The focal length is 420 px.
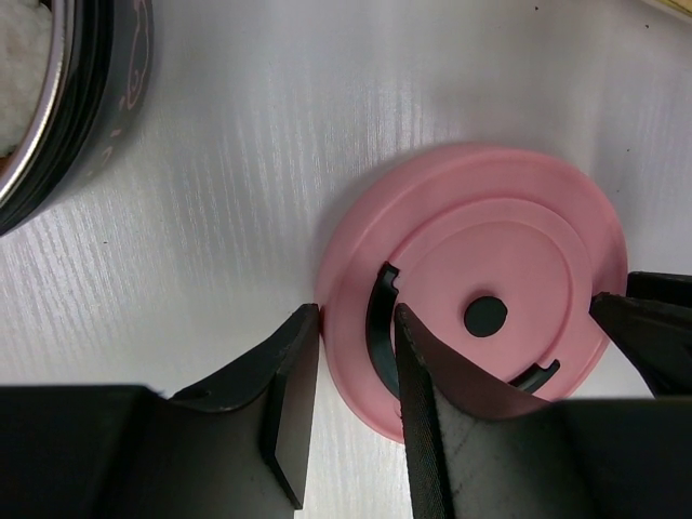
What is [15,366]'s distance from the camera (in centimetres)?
14.4

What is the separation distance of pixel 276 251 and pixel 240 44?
0.07m

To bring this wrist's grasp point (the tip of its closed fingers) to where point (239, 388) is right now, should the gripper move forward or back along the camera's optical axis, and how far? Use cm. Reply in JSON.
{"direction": "back", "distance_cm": 7.2}

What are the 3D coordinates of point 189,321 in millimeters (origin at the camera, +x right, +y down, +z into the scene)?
(-59, 22, 152)

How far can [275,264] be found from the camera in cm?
15.2

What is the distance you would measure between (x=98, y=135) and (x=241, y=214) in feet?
0.19

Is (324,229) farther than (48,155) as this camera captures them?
Yes

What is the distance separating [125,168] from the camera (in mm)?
131

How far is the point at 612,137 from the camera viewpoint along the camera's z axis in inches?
6.44

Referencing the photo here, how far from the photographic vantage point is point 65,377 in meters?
0.15

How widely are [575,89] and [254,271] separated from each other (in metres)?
0.14

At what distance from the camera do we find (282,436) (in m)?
0.07

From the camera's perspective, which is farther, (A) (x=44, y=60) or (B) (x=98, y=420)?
(A) (x=44, y=60)

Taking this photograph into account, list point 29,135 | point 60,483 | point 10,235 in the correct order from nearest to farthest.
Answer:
point 60,483 → point 29,135 → point 10,235

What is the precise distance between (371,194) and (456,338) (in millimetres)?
63

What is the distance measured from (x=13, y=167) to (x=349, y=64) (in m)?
0.10

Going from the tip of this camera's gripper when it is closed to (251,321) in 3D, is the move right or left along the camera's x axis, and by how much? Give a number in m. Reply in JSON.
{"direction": "left", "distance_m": 0.038}

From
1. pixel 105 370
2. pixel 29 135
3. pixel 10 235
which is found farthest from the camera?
pixel 105 370

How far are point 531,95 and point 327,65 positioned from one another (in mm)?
75

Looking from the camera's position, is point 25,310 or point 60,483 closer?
point 60,483

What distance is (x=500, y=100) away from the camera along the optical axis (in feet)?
0.49

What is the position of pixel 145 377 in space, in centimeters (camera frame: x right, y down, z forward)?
(-7.7, 4.4, 15.6)

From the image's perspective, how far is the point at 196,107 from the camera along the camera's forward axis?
5.11 inches

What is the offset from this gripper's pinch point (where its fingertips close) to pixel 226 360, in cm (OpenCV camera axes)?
(-4.9, 1.9, 1.1)

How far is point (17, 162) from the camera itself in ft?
0.23

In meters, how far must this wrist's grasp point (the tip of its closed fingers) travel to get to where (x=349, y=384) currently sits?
0.03

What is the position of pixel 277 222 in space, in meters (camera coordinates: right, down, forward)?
(-0.026, -0.013, 0.147)
